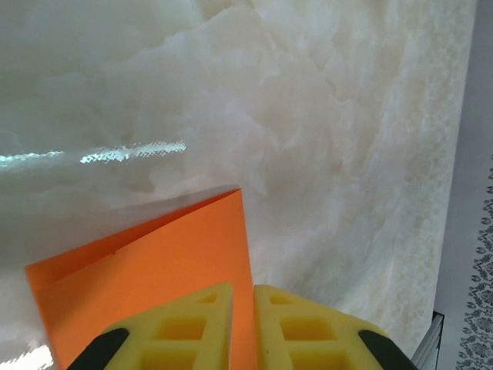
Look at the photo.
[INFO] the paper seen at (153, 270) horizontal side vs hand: Left.
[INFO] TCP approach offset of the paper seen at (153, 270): 2.8 centimeters.
